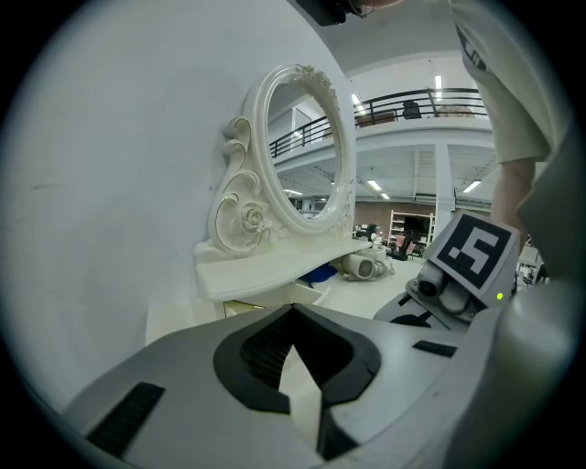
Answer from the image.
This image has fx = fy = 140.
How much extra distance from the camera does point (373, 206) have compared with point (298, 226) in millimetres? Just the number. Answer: 4741
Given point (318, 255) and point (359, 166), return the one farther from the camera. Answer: point (359, 166)
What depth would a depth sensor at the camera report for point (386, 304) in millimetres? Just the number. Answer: 128
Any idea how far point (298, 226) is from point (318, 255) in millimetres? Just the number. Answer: 105
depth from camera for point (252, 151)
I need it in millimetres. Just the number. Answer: 287
